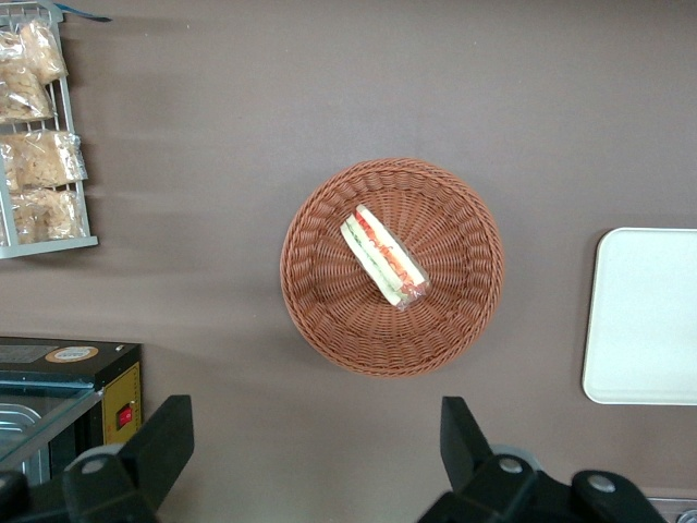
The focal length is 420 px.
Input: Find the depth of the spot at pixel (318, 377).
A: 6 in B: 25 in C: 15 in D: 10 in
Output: B: 25 in
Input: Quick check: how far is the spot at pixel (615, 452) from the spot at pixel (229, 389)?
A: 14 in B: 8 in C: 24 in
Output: C: 24 in
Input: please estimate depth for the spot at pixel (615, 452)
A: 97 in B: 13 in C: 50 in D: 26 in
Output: D: 26 in
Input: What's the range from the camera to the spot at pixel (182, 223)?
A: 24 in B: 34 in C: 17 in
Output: A: 24 in
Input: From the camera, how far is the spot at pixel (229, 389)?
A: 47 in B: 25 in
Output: B: 25 in
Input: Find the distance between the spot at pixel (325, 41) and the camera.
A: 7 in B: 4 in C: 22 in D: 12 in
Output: C: 22 in
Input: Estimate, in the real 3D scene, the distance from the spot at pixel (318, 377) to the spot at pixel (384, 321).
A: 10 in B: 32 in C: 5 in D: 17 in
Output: C: 5 in
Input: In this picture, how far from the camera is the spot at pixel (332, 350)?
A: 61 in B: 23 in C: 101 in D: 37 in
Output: B: 23 in
